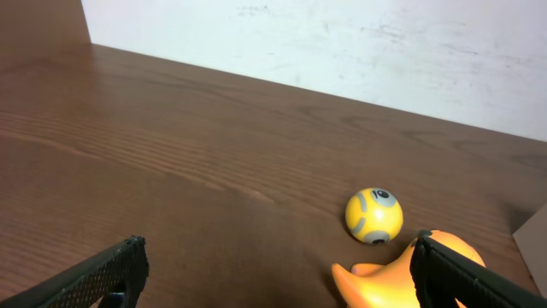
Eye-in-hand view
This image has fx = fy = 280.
Swinging the camera to the right, is the yellow ball lost from view earlier or later than the middle of the current shot?
Answer:
later
Which side should I shove the orange-yellow toy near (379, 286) from, left or right, so it slides out of the frame across the closer side edge?
Answer:
left
If the picture were flipped upside down, would the orange-yellow toy be below the yellow ball?
Answer:
no
If this photo were printed on thin paper and viewed from the front, which side would the yellow ball be on, left or right?
Answer:
right
The orange-yellow toy never gets reached by a sideways scan starting at the image centre if the scan goes which way, left or right?
Answer:
left
If each object's y is its pixel distance from the top edge of the image, which is nearer zero, the orange-yellow toy or the yellow ball?
Answer:
the yellow ball
